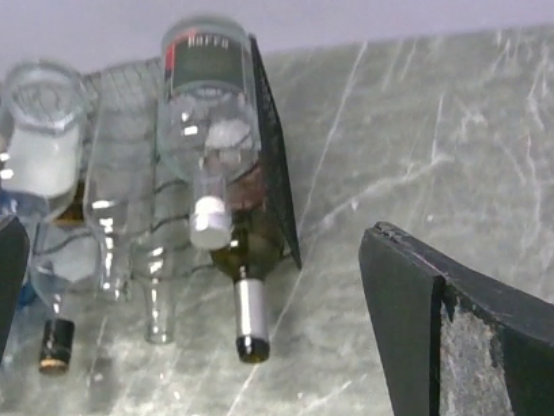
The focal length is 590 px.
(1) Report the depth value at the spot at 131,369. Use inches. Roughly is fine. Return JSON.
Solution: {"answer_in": 23}
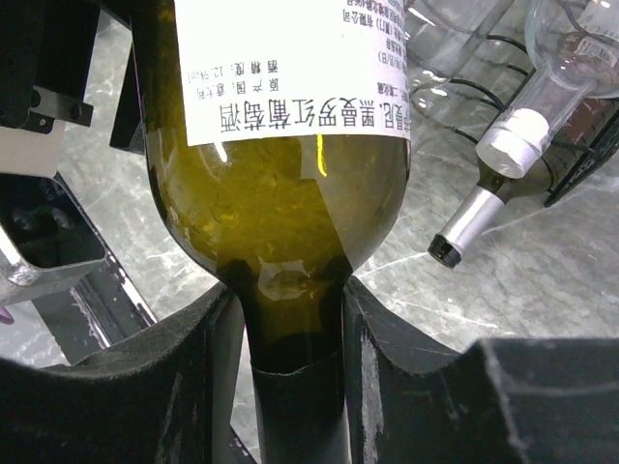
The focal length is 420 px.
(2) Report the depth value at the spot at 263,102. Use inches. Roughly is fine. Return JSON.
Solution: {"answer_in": 4}
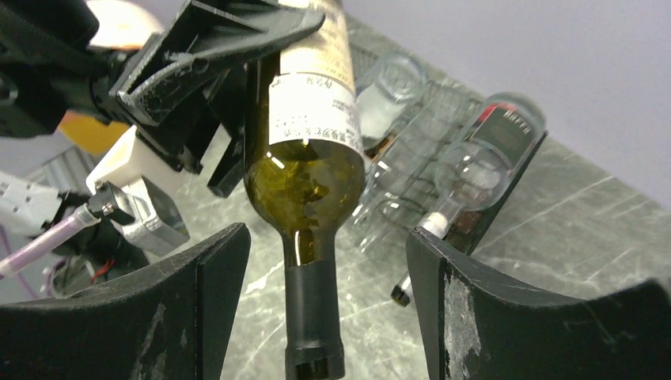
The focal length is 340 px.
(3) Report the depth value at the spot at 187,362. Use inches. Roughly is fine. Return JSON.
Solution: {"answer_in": 4}
